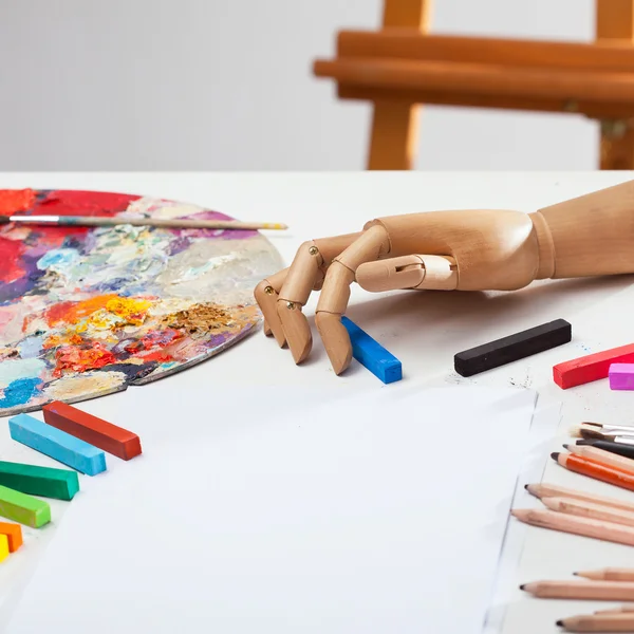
[request] What's your best estimate of how long the black pastel stick at (x=513, y=348) is, in centimeters? Digits only.
[reply] 6.1
[request] Let's figure out how wide the black pastel stick at (x=513, y=348) is. Measure in centimeters. Digits only.
[reply] 1.2
[request] What's the z-distance of the blue pastel stick at (x=57, y=445) from the camera, in centimeters? Digits only.
[reply] 74.9
[request] How far should the jaws open to grab the red pastel stick at (x=92, y=430), in centimeters? Digits only.
[reply] 1.2
[request] For a two-finger grasp, how wide is the blue pastel stick at (x=57, y=445), in centimeters? Digits only.
[reply] 1.3
